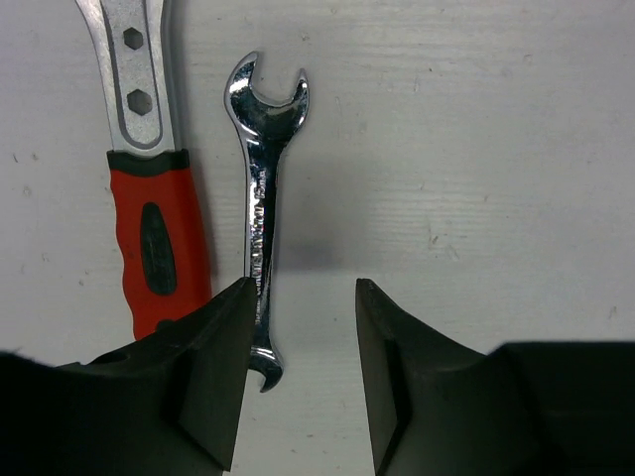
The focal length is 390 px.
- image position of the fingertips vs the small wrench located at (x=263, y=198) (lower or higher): lower
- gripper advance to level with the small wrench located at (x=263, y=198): 3 centimetres
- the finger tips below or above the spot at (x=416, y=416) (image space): above
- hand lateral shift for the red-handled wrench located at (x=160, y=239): left 6 centimetres
